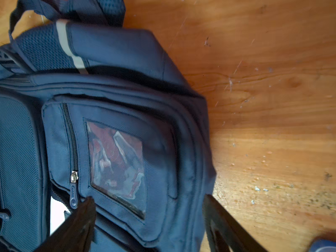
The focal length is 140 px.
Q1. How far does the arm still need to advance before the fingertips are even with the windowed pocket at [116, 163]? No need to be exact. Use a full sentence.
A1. Along the gripper's pointing direction, the windowed pocket at [116, 163] lies ahead of the fingertips by 5 centimetres.

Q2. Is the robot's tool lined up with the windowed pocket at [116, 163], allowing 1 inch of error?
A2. No

